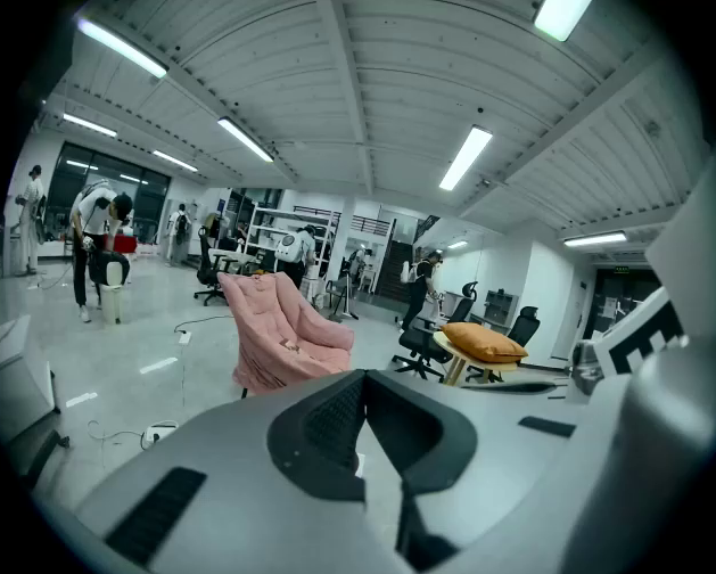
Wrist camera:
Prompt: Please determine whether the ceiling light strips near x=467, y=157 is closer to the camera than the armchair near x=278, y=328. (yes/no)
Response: no

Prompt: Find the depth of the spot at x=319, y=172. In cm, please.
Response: Looks like 331.2 centimeters.

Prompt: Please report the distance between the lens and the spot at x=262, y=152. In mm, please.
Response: Somewhere near 2103 millimeters.

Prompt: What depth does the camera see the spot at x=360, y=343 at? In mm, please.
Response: I'd say 2328 millimeters.

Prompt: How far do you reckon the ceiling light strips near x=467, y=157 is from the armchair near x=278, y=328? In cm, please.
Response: It's about 234.9 centimeters.

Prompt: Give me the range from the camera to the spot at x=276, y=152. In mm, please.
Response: It's roughly 2615 millimeters from the lens.

